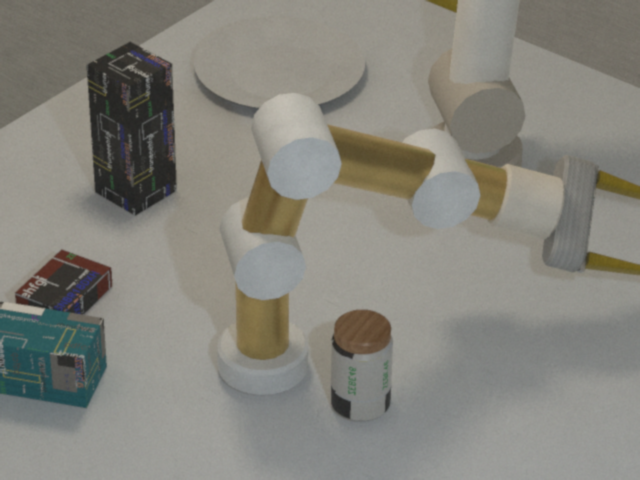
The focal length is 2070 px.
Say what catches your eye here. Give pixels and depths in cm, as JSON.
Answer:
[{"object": "box", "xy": [132, 127], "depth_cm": 237.2}]

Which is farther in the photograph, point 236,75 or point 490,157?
point 236,75

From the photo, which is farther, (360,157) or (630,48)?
(630,48)

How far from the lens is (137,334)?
7.462 feet

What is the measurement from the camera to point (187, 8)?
15.212ft

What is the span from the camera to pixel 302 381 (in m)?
2.22

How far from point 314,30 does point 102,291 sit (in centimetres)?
59.9

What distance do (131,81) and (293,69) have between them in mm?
399

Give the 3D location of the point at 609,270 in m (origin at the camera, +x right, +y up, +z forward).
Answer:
(0.313, -0.033, 2.231)

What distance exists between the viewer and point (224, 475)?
6.888 feet

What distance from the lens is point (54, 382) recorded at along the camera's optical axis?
216.5cm

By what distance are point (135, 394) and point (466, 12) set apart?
1.937 feet

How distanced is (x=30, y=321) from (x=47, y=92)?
2.23 metres

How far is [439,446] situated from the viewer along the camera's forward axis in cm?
213.7

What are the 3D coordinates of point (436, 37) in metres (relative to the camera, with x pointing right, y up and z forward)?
(0.156, 0.272, 2.774)

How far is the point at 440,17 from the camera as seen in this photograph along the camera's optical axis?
2815 millimetres

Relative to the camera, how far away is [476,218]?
2452 millimetres

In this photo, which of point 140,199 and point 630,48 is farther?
point 630,48
